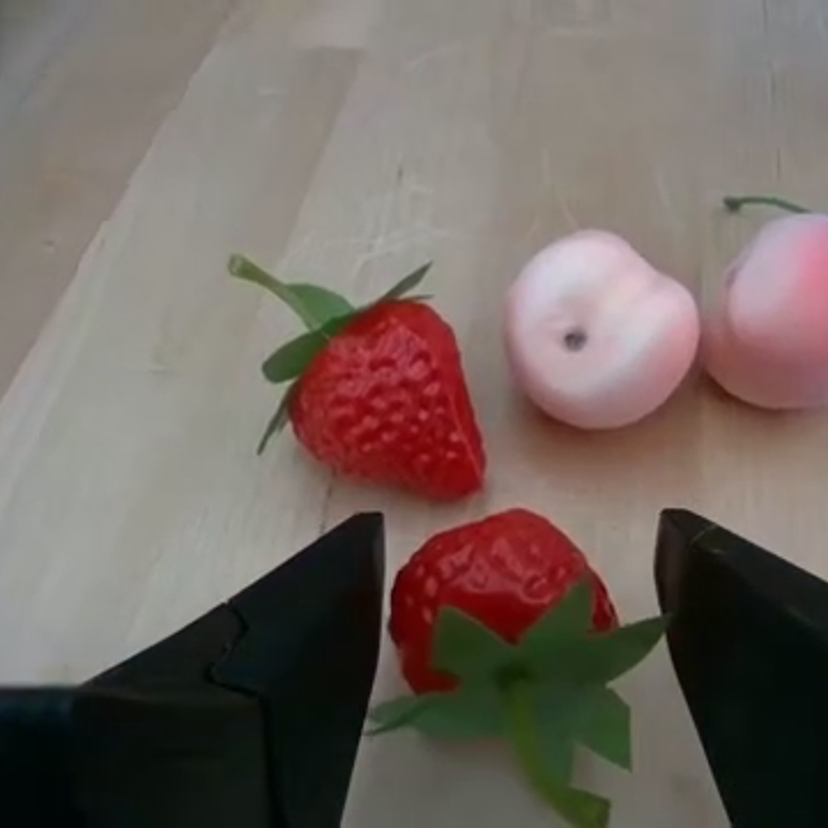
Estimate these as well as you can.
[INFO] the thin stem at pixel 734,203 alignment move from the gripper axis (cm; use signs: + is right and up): 5, 4
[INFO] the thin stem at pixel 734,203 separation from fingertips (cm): 10
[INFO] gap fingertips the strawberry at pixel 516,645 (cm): 2
